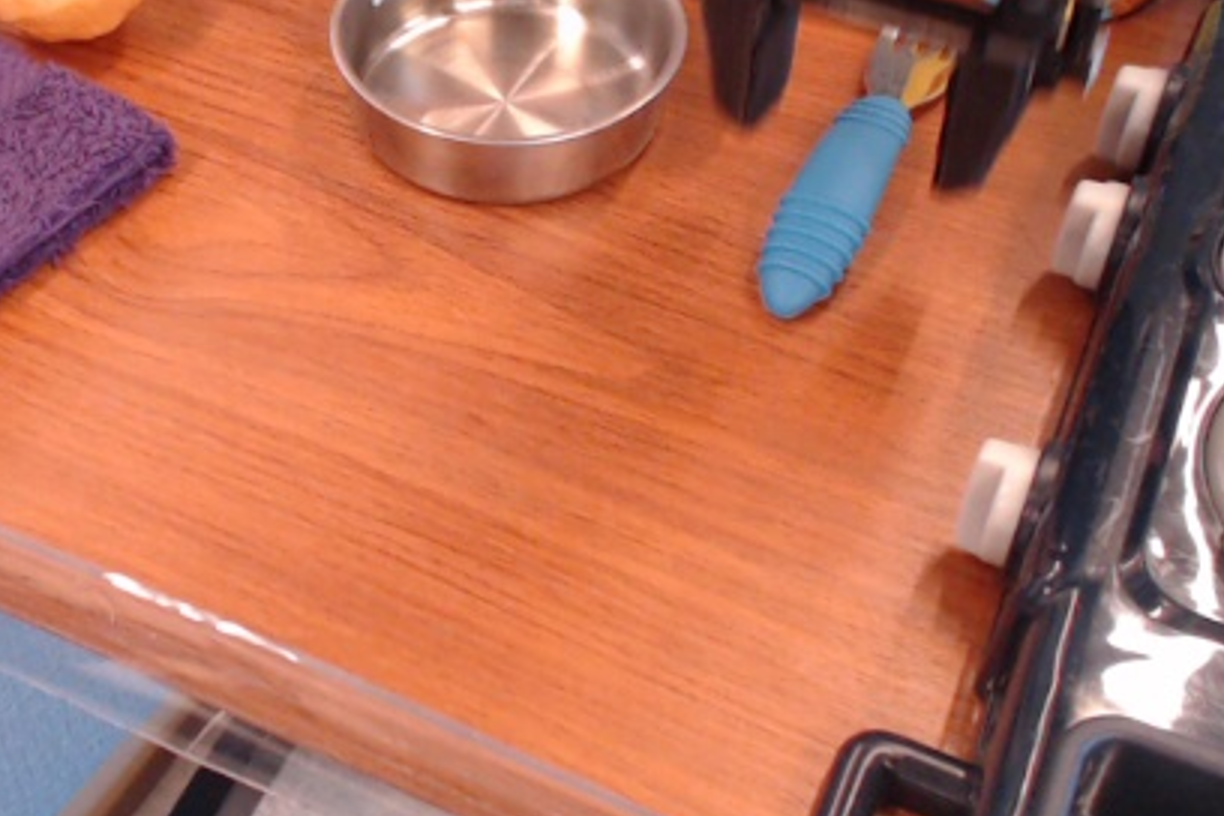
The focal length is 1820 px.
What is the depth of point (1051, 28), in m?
0.415
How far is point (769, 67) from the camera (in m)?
0.464
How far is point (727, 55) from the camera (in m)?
0.451
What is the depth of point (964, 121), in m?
0.423
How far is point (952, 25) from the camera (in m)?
0.420
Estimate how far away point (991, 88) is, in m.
0.413
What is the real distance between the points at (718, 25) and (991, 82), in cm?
6.8
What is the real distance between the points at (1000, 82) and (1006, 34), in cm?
1.1
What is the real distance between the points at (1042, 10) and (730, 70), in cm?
7.7
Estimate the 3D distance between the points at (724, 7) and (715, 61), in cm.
1.8
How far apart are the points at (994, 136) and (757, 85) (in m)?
0.063
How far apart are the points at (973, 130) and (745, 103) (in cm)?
5.9
